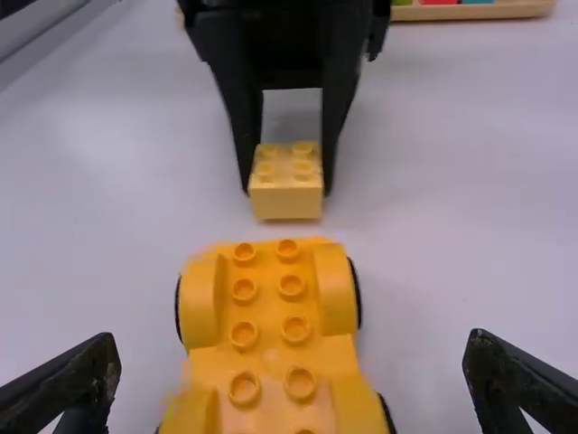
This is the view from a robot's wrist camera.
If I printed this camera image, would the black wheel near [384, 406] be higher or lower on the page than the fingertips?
Lower.
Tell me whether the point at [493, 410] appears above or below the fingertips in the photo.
Below.
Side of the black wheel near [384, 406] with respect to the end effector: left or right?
right
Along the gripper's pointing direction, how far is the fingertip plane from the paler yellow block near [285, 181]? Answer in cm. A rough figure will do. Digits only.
8
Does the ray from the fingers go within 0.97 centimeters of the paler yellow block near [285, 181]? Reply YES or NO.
NO.
